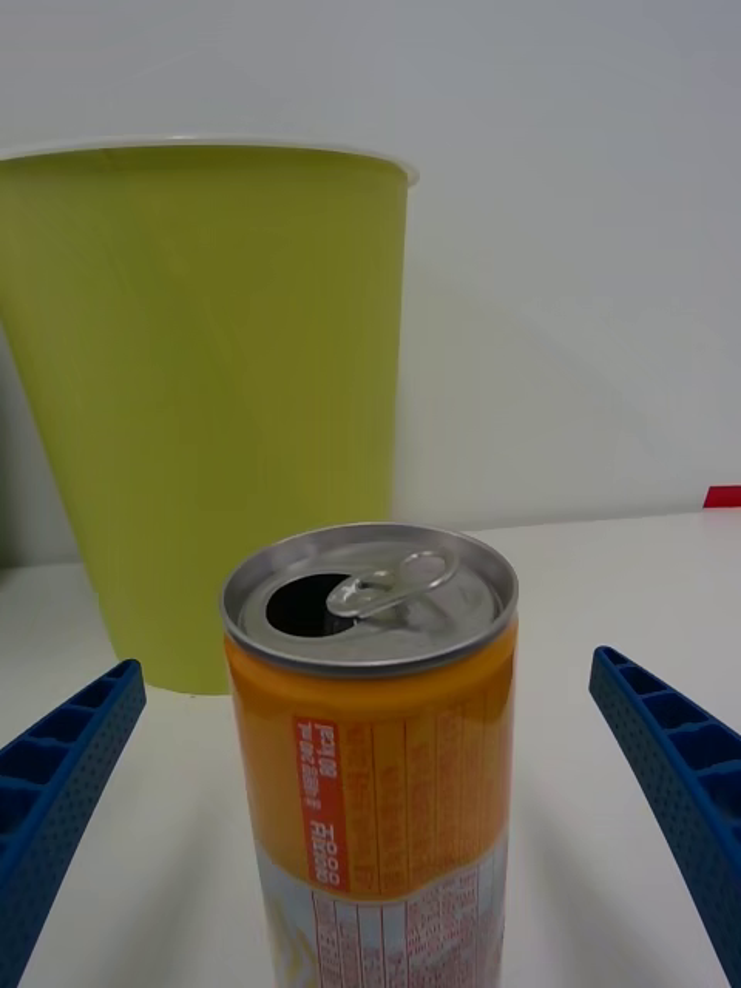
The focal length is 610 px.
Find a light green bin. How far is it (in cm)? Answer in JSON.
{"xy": [216, 388], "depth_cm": 22.7}
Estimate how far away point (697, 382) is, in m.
0.443
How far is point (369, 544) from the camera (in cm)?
12.9
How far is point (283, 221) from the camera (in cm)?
21.0
